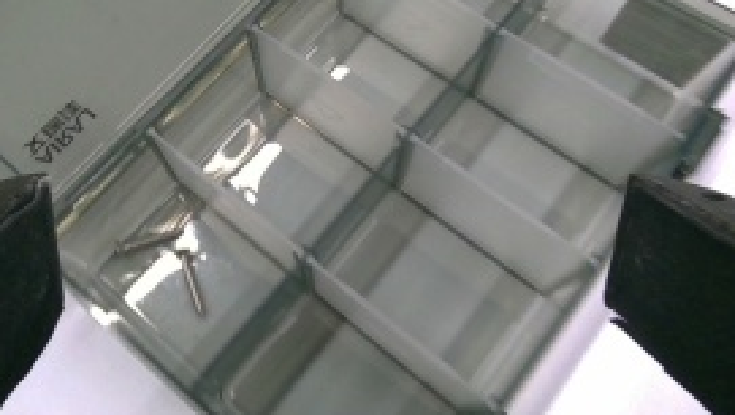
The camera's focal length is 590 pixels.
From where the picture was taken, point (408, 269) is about 206 millimetres away.
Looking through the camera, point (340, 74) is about 229 millimetres away.
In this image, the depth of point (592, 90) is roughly 189 millimetres.
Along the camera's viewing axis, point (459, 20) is 200 millimetres out.
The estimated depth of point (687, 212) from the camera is 83 millimetres.
